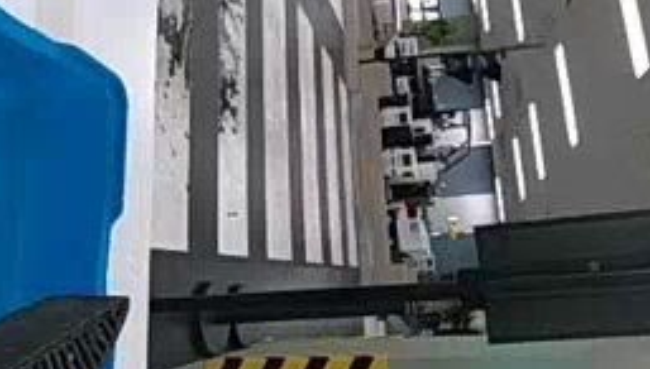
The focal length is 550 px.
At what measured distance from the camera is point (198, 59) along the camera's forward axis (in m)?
2.633

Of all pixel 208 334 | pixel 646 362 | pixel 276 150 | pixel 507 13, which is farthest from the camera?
pixel 507 13

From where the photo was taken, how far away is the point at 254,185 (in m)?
3.308

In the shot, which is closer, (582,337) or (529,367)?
(582,337)

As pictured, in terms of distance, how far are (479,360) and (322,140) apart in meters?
3.190

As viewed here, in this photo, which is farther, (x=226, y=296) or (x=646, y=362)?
(x=646, y=362)

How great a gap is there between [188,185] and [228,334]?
780mm

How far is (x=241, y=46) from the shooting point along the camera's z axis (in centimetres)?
321.8

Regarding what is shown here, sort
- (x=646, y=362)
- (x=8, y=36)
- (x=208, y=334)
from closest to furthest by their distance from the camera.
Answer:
1. (x=8, y=36)
2. (x=646, y=362)
3. (x=208, y=334)

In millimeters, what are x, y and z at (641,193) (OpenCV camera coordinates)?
(2402, 64, 4165)

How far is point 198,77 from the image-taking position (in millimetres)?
2625

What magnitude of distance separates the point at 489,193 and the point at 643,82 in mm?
2663

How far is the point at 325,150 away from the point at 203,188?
2658mm

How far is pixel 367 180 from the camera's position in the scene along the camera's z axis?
20.548 ft

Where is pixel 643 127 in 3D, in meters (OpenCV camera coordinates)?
(2.371, -0.426, 4.036)

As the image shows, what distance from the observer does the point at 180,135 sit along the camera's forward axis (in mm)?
2418

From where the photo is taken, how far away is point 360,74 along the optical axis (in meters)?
6.361

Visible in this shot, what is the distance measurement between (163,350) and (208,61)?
1.386 metres

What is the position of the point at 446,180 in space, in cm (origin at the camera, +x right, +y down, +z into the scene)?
(144.6, -5.5, 657.1)

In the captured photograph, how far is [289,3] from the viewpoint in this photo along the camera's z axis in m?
4.349

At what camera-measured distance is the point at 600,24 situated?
4517 mm

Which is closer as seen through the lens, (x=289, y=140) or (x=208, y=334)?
(x=208, y=334)

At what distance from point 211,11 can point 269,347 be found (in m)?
1.739
